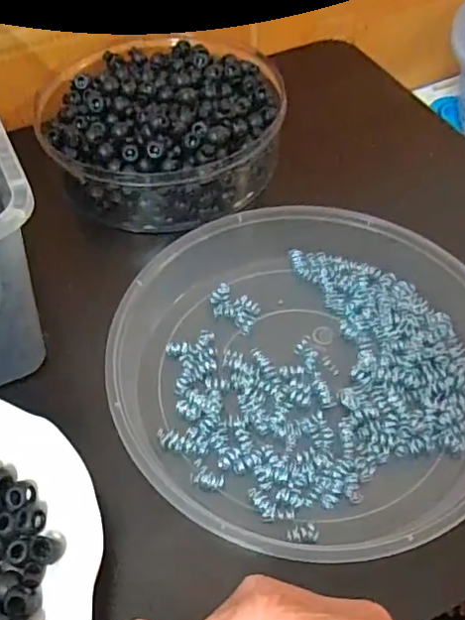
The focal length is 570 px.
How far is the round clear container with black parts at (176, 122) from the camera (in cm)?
46.7
